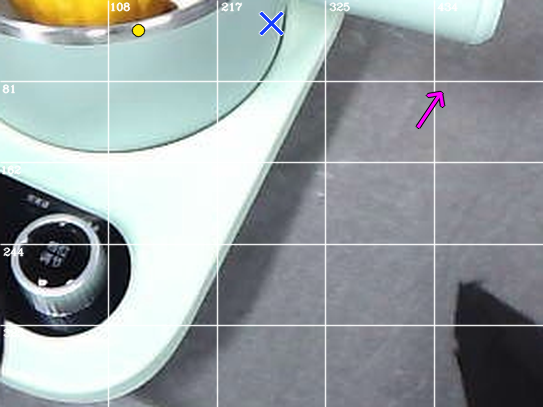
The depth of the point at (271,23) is 33.3 cm.
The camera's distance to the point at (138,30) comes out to 27.4 cm.
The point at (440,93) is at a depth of 43.4 cm.
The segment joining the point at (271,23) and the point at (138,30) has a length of 7.5 cm.
